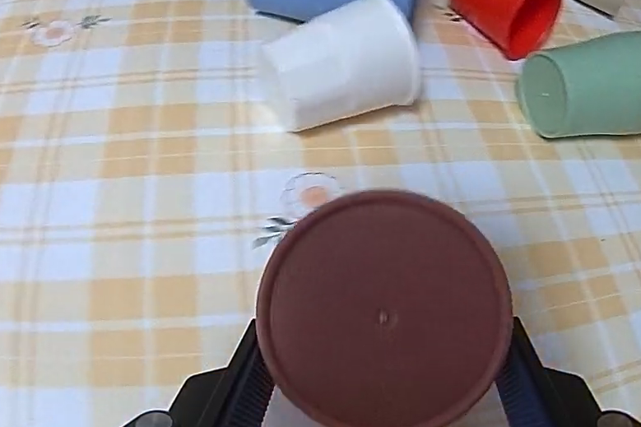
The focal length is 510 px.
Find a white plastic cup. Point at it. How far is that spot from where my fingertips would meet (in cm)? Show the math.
Where the fingertips would meet: at (381, 329), depth ≈ 13.1 cm
White plastic cup: at (351, 60), depth ≈ 23.2 cm
Forward = object depth - fingertip depth = 23.2 - 13.1 = 10.1 cm
Right of the fingertips ≈ -1.4 cm
Down from the fingertips ≈ -9.9 cm
Distance = sqrt(forward^2 + right^2 + down^2) = sqrt(10.1^2 + (-1.4)^2 + (-9.9)^2) = 14.2 cm
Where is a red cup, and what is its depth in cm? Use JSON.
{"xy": [511, 5], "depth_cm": 30.4}
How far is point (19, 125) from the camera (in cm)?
22.5
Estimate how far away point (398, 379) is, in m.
0.094
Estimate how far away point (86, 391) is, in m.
0.164
